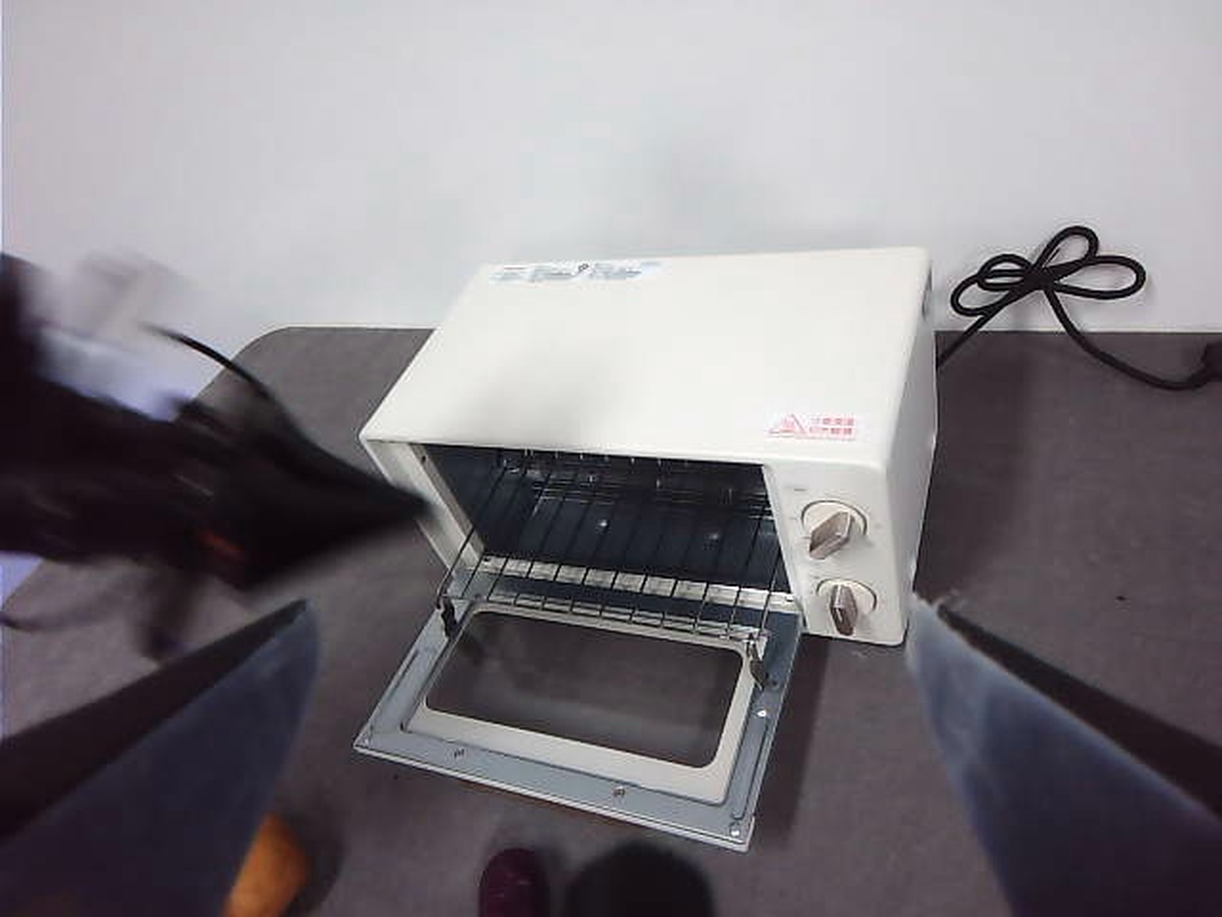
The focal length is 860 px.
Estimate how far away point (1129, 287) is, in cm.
72.1
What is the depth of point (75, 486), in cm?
33.2
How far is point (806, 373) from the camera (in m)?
0.52
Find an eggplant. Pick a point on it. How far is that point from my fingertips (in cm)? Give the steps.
Where the fingertips would meet: pixel (625, 621), depth ≈ 13.4 cm
Eggplant: pixel (510, 885), depth ≈ 52.2 cm
Forward = object depth − fingertip depth = 52.2 − 13.4 = 38.8 cm
Right of the fingertips ≈ -6.9 cm
Down from the fingertips ≈ 23.4 cm
Straight-line distance = √(forward² + right² + down²) = √(38.8² + (-6.9)² + 23.4²) = 45.8 cm
